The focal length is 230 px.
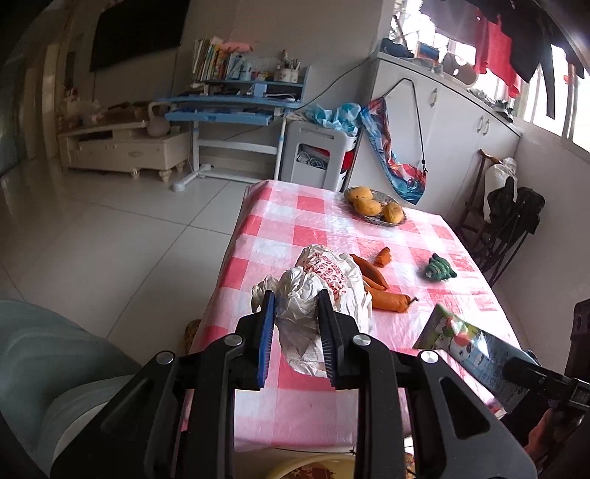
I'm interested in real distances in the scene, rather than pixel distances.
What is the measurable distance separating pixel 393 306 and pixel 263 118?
94.2cm

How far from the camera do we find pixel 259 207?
1.349 ft

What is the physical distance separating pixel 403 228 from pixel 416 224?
59mm

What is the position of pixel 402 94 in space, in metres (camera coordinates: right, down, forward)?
(0.621, -0.833, 0.992)

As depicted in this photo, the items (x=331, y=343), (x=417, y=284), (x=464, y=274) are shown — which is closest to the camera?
(x=331, y=343)

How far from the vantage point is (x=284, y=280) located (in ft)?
0.427

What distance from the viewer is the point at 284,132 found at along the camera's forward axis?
124.1cm

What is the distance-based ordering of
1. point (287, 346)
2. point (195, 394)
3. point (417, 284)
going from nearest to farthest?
point (195, 394) < point (287, 346) < point (417, 284)

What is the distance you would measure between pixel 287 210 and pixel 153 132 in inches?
52.19

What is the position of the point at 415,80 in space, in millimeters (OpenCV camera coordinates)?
(694, -913, 923)

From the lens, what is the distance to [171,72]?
1186 millimetres

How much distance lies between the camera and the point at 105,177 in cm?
131.0

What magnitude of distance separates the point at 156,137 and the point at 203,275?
1.046m

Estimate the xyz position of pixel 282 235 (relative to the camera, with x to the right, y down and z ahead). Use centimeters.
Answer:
(-1.7, -0.7, 36.0)

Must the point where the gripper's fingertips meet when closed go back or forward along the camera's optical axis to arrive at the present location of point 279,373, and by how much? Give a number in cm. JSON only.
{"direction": "forward", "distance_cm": 5.7}

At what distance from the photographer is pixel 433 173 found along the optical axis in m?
1.246

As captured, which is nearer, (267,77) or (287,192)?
(287,192)

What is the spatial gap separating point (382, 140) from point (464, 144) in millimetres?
615

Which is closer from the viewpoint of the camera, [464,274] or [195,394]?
[195,394]

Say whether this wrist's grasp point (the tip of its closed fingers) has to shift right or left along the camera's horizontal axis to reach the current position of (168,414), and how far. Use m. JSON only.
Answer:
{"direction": "left", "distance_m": 0.038}

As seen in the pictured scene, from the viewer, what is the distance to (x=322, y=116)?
1132 mm

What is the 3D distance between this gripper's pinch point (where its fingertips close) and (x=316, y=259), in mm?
34

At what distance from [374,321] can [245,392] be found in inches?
6.80

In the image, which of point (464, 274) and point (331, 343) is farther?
point (464, 274)

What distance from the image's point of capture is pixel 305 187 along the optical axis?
51.6 centimetres

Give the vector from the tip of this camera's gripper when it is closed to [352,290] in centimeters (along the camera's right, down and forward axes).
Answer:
(3.8, -0.3, 1.0)

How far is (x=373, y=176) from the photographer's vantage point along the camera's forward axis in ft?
4.285
